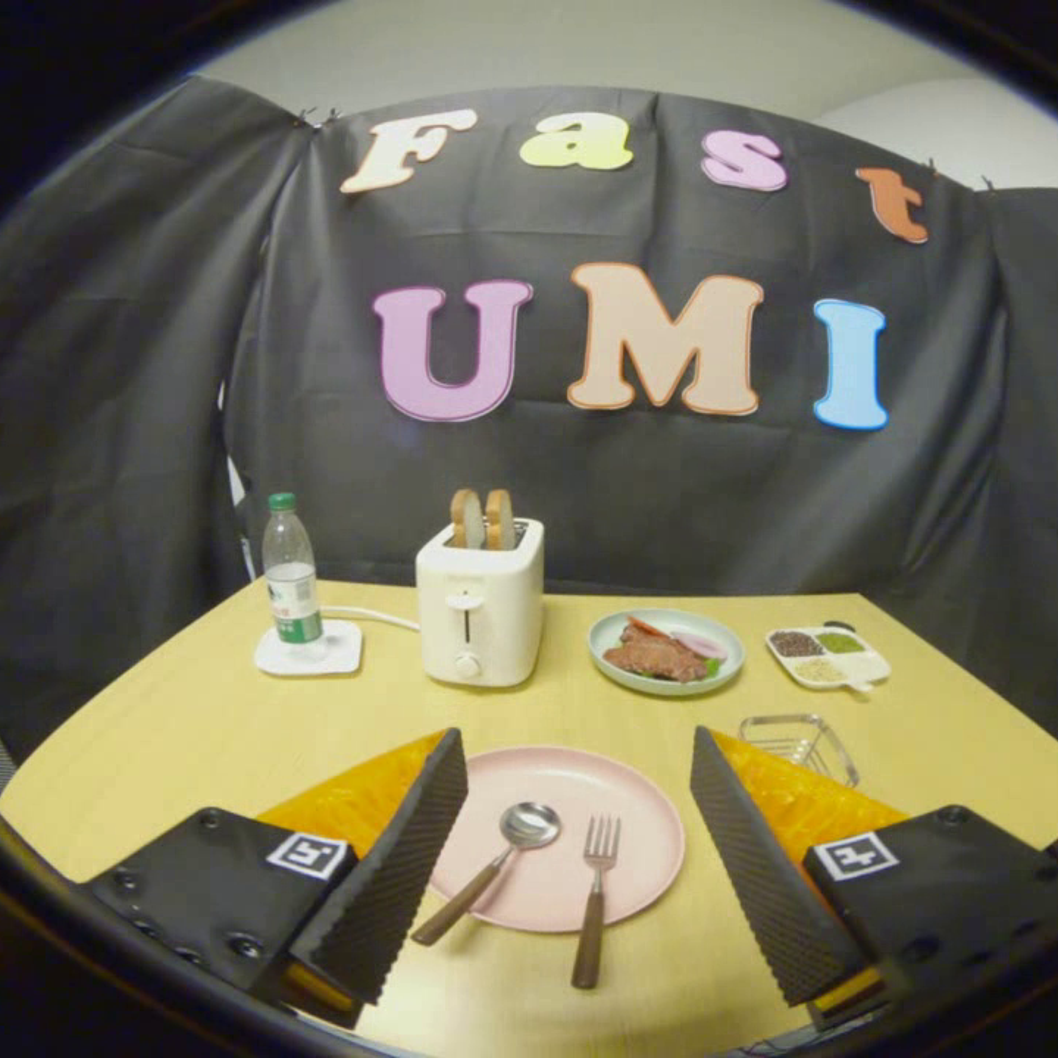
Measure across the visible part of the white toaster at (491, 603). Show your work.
True span ≈ 12.6 cm
Endpoints: (419, 603), (541, 603)
Span in the image = 541 - 419 = 122 px
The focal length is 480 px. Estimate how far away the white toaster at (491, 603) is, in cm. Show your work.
Depth = focal length · true span / span in the image = 480 · 12.6 / 122 = 49.6 cm
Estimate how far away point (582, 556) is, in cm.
88.9
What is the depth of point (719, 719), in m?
0.46
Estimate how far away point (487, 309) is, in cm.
73.5
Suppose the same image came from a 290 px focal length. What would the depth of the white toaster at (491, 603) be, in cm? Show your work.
Depth = focal length · true span / span in the image = 290 · 12.6 / 122 = 30.0 cm
